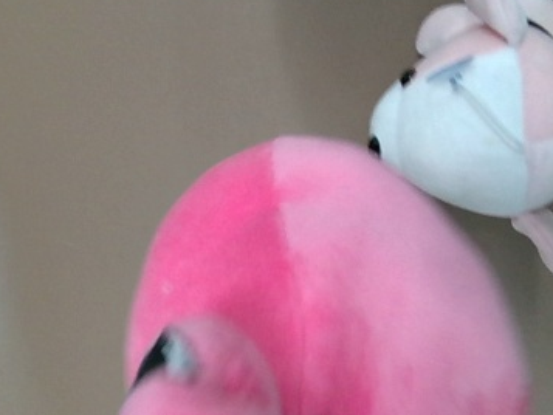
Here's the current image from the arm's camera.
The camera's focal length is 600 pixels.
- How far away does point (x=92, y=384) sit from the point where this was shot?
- 60.4 centimeters
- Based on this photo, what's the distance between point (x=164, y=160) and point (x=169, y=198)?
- 3.4 centimeters
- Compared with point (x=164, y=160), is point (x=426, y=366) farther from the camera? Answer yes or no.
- No
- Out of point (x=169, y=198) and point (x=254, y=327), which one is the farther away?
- Point (x=169, y=198)
